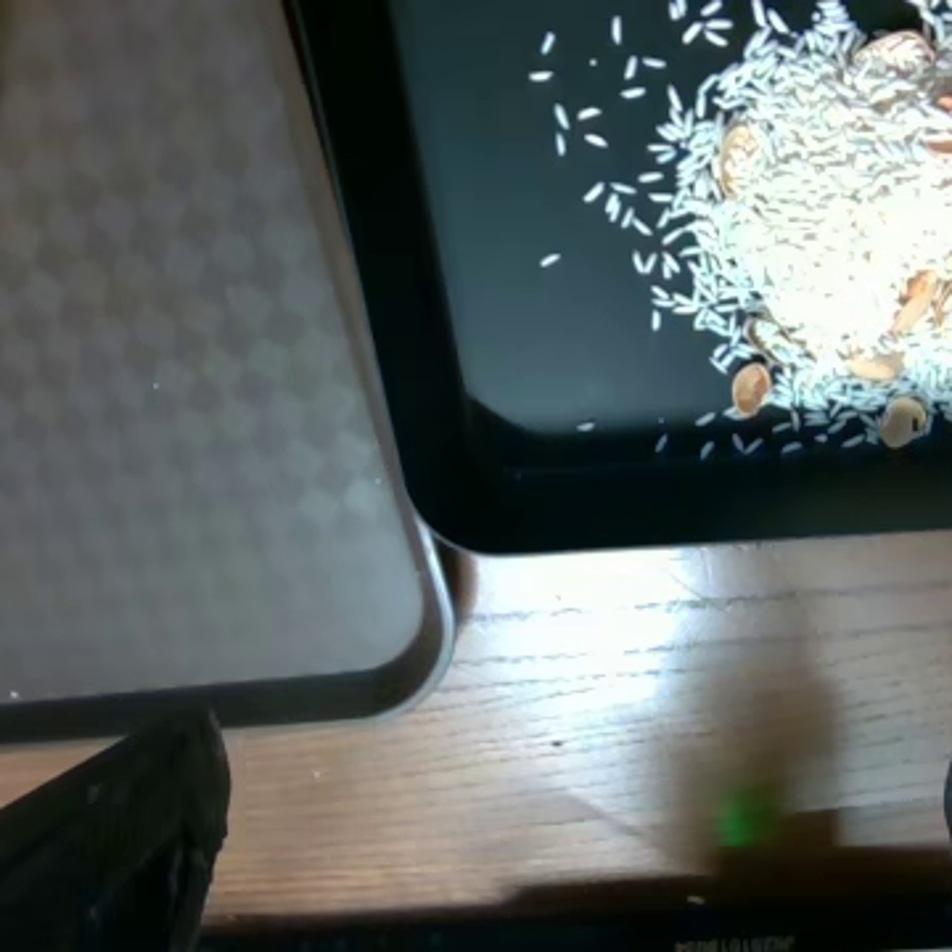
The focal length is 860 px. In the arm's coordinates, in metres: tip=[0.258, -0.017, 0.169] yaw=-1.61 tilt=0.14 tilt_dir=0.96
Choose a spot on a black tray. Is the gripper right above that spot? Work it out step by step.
Black tray: at (522, 353)
Going straight down, the gripper lands at: (647, 382)
Error right in the picture ≈ -0.039 m
Error up in the picture ≈ 0.007 m
Picture right, in the arm's axes = (cos(yaw), sin(yaw)) = (cos(-1.61), sin(-1.61)) = (-0.039, -0.999)
Picture up, in the arm's axes = (-sin(yaw), cos(yaw)) = (0.999, -0.039)
Move = error right × picture right + error up × picture up = -0.039 × (-0.039, -0.999) + 0.007 × (0.999, -0.039) = (0.009, 0.039) m
Goal = tip + move = (0.258, -0.017) + (0.009, 0.039) = (0.267, 0.022) m
Length of the move = √(0.009² + 0.039²) = 0.040 m
Lined up (within 0.02 m)? 0.040 ≥ 0.02, so no
